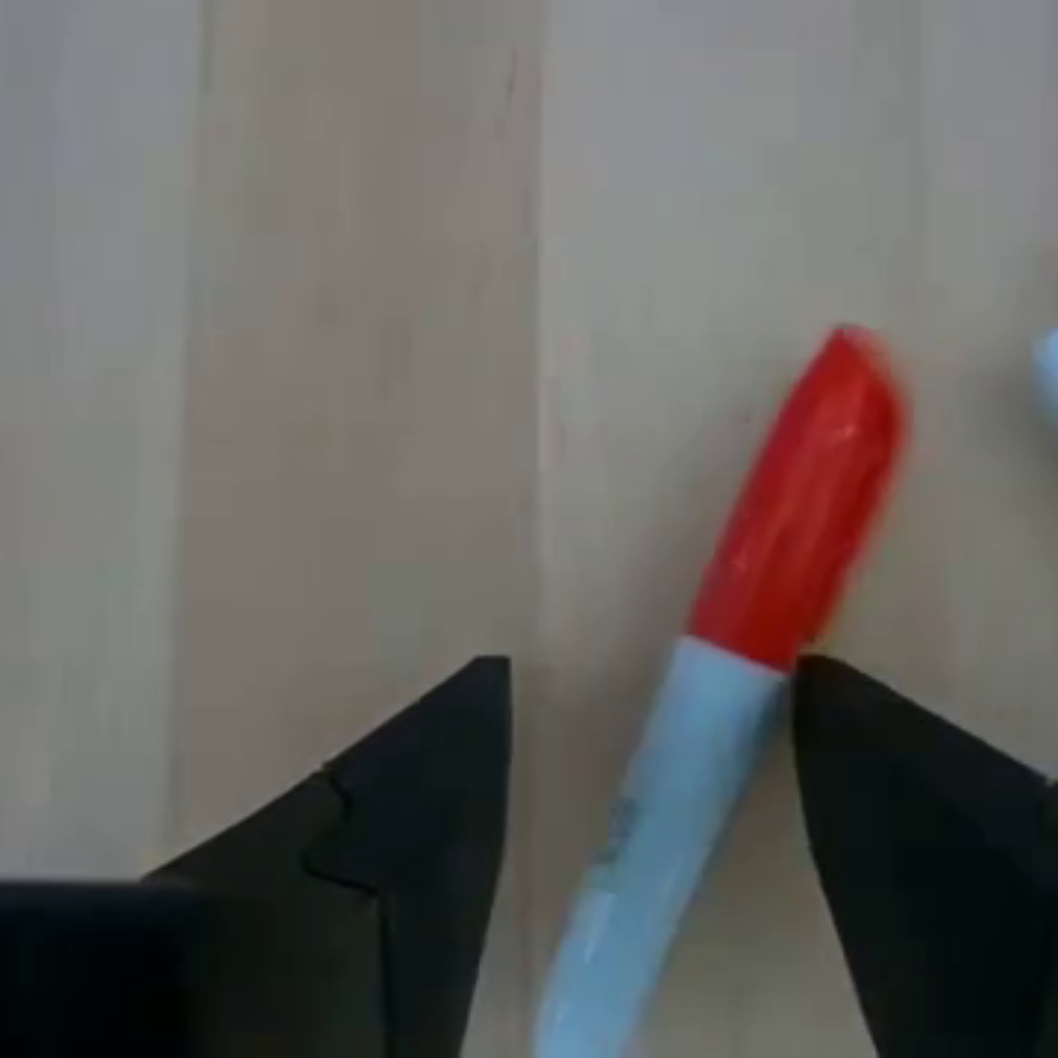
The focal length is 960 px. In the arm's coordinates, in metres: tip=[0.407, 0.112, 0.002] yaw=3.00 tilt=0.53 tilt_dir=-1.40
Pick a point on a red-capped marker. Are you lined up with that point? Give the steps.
Red-capped marker: at (753, 636)
Where the gripper would land: (658, 704)
Offset right in the image: about 0.011 m
Offset up in the image: about 0.008 m
Image right, in the arm's axes = (cos(yaw), sin(yaw)) = (cos(3.00), sin(3.00)) = (-0.990, 0.141)
Image up, in the arm's axes = (-sin(yaw), cos(yaw)) = (-0.141, -0.990)
Move = offset right * image right + offset up * image up = 0.011 * (-0.990, 0.141) + 0.008 * (-0.141, -0.990) = (-0.012, -0.006) m
New position = tip + move = (0.407, 0.112) + (-0.012, -0.006) = (0.395, 0.106) m
Distance to move = sqrt((-0.012)^2 + (-0.006)^2) = 0.013 m
Lined up (within 0.02 m)? 0.013 < 0.02, so yes
